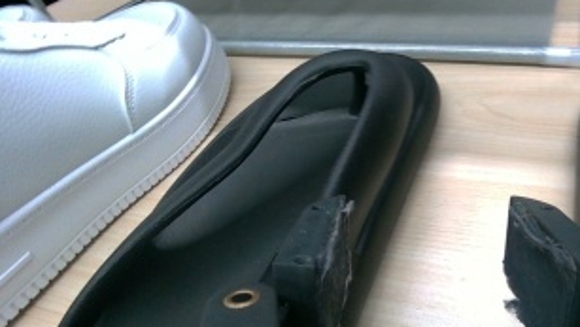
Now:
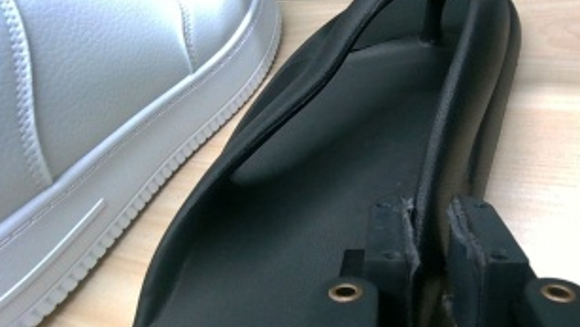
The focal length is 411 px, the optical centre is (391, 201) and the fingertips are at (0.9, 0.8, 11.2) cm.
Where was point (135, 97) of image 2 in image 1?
[71, 156]
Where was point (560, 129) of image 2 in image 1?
[459, 197]
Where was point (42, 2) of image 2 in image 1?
out of view
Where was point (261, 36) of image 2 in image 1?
[206, 97]
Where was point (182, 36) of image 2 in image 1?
[124, 100]
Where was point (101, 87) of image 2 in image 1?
[36, 149]
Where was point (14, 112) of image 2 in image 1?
out of view
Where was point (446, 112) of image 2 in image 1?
[339, 176]
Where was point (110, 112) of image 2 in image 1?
[44, 171]
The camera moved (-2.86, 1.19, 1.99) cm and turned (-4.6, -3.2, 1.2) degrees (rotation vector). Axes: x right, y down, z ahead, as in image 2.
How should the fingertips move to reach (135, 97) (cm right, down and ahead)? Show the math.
In image 1: (71, 156)
Lens distortion: small
Corrected for the turn = (71, 156) rotated by (4.6, 3.2, -1.2) degrees = (102, 131)
Disparity in y = 131 − 97 = 34 px
Pixels from centre = 131 − 201 = -70 px
Depth = (focal length × move down − pixels from centre × move ahead) / disparity = (411 × 1.19 − (-70) × 1.99) / 34 = (489.09 − (-139.3)) / 34 = 628.39 / 34 = 18.5 cm
Right of the camera = (x − centre x) × depth / focal length = (135 − 391) × 18.5 / 411 = -11.5 cm
Down from the camera = (y − centre y) × depth / focal length = (97 − 201) × 18.5 / 411 = -4.7 cm
From the fingertips = (right, down, depth) − fingertips = (-11.5, -4.7, 18.5) − (0.9, 0.8, 11.2) = (-12.4, -5.5, 7.3) cm
Between the fingers? no
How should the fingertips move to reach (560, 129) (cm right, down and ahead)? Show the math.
In image 1: (459, 197)
Lens distortion: small
Corrected for the turn = (459, 197) rotated by (4.6, 3.2, -1.2) degrees = (483, 162)
Disparity in x = 483 − 560 = -77 px
Pixels from centre = 483 − 391 = 92 px
Depth = (focal length × move right − pixels from centre × move ahead) / disparity = (411 × (-2.86) − 92 × 1.99) / (-77) = (-1175.46 − 183.08) / (-77) = -1358.54 / (-77) = 17.6 cm
Right of the camera = (x − centre x) × depth / focal length = (560 − 391) × 17.6 / 411 = 7.2 cm
Down from the camera = (y − centre y) × depth / focal length = (129 − 201) × 17.6 / 411 = -3.1 cm
From the fingertips = (right, down, depth) − fingertips = (7.2, -3.1, 17.6) − (0.9, 0.8, 11.2) = (6.3, -3.9, 6.4) cm
Between the fingers? no
